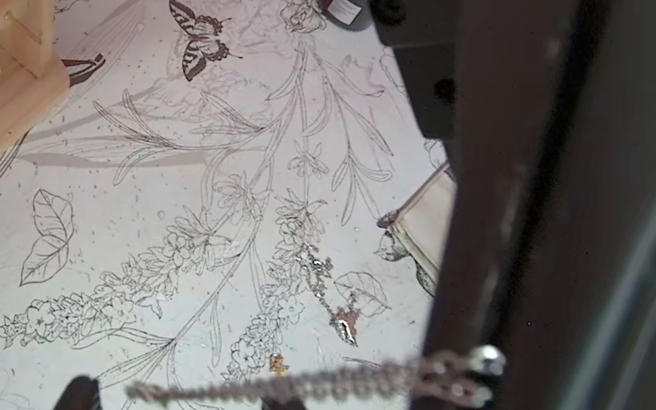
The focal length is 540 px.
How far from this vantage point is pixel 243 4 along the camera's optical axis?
1.768 ft

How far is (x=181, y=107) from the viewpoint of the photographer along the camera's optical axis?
456 mm

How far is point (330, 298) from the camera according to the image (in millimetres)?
465

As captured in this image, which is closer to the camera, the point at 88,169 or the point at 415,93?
the point at 415,93

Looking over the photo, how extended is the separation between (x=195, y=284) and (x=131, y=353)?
66mm

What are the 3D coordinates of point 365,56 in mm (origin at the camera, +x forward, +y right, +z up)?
(597, 37, 151)

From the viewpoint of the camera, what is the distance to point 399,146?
56.9cm

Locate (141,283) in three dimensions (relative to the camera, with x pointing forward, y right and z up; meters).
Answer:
(0.387, -0.136, -0.054)

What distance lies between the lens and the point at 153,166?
0.422 meters

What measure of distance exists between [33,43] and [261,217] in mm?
224

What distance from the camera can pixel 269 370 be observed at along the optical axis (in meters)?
0.417

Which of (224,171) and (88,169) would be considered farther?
(224,171)

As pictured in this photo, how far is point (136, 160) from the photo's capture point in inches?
16.39

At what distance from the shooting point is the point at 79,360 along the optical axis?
0.349 metres

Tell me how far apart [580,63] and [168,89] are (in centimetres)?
42.4

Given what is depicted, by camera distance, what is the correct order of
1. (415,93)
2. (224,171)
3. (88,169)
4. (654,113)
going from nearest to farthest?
(654,113)
(415,93)
(88,169)
(224,171)

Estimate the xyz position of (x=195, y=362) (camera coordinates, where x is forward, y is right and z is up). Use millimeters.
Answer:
(390, -95, -102)

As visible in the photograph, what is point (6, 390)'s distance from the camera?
1.049 feet

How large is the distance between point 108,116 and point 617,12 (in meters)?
0.406

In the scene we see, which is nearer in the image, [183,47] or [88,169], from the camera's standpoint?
[88,169]

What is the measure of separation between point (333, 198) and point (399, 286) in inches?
3.35

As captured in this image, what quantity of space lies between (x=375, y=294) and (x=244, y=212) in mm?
125

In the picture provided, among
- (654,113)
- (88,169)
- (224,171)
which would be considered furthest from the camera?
(224,171)
